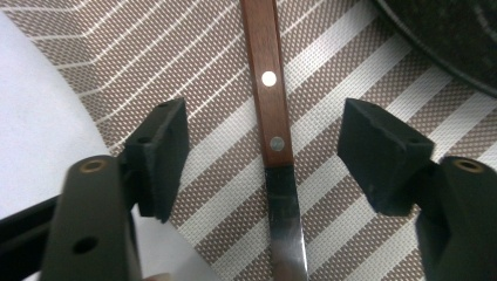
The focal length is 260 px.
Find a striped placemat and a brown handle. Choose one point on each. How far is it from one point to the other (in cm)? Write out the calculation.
Striped placemat: at (140, 53), depth ≈ 11.8 cm
Brown handle: at (259, 13), depth ≈ 10.9 cm
Gap across the image ≈ 5.7 cm
Depth gap = 11.8 - 10.9 = 0.9 cm
Total distance = sqrt(gap across the image^2 + depth gap^2) = sqrt(5.7^2 + 0.9^2) = 5.8 cm
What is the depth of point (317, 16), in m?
0.117
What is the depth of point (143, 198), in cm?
7.5
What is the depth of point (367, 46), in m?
0.117
